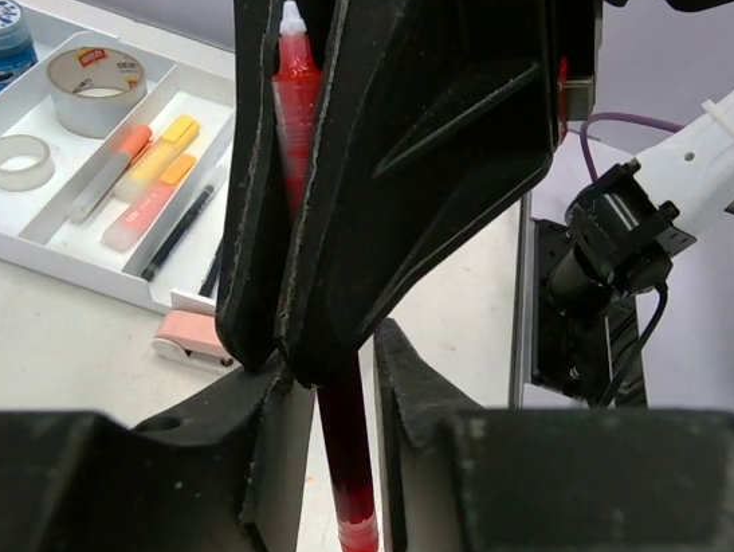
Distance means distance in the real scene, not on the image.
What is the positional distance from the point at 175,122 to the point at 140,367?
0.826 feet

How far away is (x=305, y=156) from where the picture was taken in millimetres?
90

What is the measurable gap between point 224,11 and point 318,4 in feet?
2.134

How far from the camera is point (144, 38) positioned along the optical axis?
0.616m

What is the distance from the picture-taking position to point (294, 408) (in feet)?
0.339

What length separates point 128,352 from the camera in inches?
15.11

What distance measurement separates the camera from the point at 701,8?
0.192m

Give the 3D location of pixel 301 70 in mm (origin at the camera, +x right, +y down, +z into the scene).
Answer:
(-11, -35, 88)

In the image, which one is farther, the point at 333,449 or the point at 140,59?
the point at 140,59

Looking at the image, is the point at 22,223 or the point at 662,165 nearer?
the point at 662,165

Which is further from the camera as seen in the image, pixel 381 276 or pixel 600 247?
pixel 600 247

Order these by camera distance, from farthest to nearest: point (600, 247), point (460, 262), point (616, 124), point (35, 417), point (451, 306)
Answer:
point (616, 124) > point (460, 262) > point (451, 306) > point (600, 247) > point (35, 417)

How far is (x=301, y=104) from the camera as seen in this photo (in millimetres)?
88

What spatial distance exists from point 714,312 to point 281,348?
613 mm

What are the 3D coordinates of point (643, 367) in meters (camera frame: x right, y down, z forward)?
(0.261, 0.086, 0.496)

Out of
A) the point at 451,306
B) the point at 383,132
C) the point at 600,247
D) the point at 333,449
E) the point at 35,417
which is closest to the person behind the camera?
the point at 35,417

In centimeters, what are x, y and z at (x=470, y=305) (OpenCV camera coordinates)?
(9.5, 2.7, 48.7)

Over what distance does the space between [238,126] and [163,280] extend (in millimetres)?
354

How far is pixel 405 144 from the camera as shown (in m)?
0.094

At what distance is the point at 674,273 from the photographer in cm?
58.4

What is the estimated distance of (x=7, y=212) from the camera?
424mm

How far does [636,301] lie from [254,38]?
21.22 inches

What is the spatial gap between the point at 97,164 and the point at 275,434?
0.440m
